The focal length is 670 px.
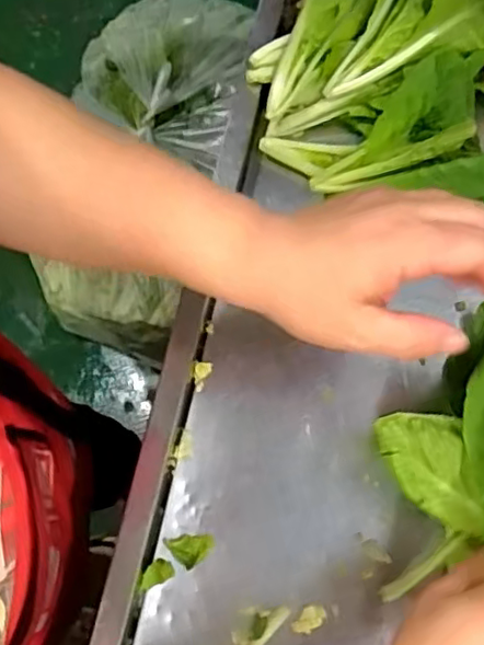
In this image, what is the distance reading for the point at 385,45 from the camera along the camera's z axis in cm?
49.3

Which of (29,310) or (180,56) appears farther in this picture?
(29,310)

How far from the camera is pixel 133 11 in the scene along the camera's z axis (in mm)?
1266

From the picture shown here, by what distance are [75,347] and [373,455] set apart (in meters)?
0.997

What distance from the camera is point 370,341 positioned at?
314 millimetres

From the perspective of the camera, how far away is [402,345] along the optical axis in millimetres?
314

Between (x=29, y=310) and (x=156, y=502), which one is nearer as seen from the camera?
(x=156, y=502)

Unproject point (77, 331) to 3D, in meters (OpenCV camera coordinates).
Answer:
(-0.317, 0.018, 1.341)

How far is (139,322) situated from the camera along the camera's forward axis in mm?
1161

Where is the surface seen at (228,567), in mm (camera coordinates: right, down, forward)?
(-9, 172, 467)

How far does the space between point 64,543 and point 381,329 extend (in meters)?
0.346

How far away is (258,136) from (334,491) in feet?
0.916

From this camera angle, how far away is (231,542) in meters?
0.471

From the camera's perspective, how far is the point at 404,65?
50.0 cm

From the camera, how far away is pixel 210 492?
47.6cm

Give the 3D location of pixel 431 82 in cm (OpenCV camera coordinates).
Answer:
(13.9, -17.6, 47.9)

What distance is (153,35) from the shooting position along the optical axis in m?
1.262

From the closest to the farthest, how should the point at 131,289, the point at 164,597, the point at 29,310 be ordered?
the point at 164,597, the point at 131,289, the point at 29,310

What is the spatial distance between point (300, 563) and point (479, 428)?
169mm

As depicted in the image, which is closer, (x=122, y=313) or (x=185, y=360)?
(x=185, y=360)

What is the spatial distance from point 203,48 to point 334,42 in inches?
29.07

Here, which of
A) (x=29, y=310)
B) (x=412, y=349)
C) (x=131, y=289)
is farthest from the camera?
(x=29, y=310)

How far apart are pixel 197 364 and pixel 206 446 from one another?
0.060 m
